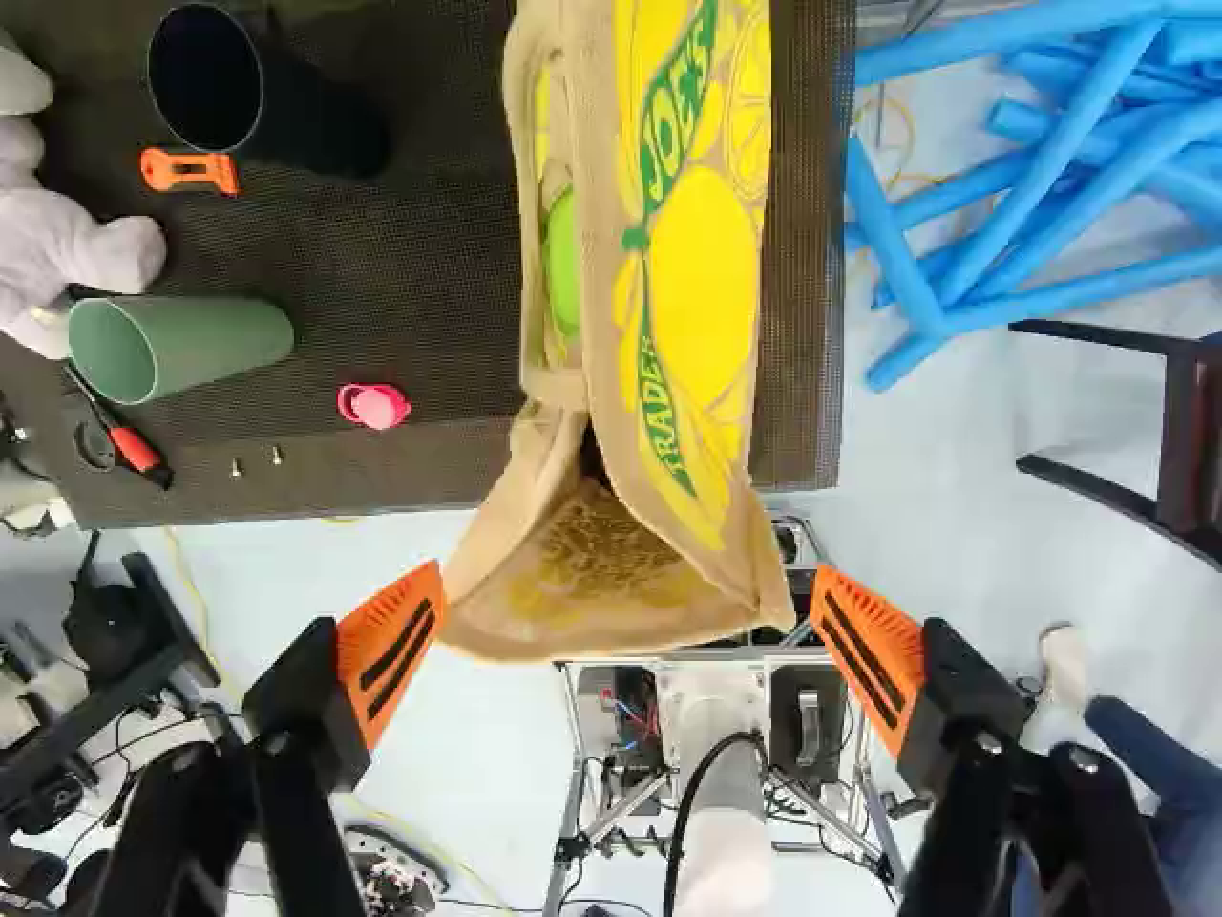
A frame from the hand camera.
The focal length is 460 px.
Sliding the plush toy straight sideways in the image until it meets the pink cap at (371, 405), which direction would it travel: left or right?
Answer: right
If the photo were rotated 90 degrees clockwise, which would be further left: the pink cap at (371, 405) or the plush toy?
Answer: the pink cap
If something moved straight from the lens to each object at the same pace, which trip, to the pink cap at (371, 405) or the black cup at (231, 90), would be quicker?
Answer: the black cup
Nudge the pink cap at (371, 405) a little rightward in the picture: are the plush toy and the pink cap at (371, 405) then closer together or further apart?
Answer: further apart
